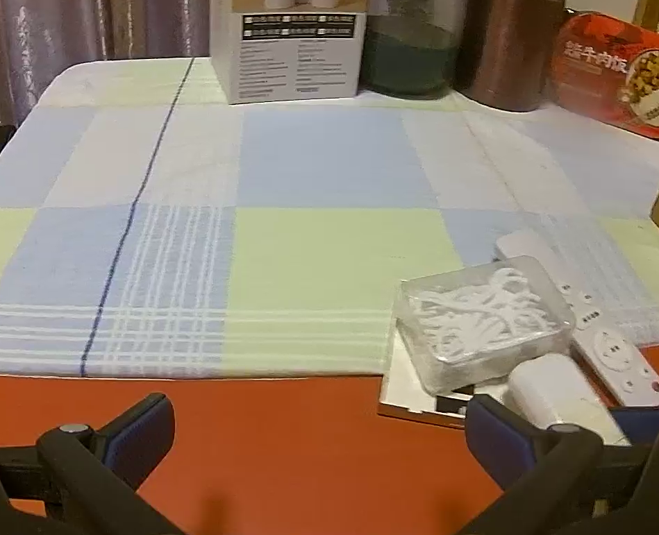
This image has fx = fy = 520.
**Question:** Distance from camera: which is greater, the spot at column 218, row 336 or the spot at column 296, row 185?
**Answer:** spot at column 296, row 185

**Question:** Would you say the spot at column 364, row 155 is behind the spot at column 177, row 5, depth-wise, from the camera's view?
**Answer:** no

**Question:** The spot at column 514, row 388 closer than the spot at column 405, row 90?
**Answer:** yes

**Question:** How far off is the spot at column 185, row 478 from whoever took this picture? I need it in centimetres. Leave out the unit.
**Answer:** 20.3

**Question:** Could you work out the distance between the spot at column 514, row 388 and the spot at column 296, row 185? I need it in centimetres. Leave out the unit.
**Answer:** 21.4

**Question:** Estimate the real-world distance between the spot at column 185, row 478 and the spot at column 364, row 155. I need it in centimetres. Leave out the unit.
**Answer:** 29.1

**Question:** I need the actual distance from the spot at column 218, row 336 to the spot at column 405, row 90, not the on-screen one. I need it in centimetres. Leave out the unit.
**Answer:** 34.9

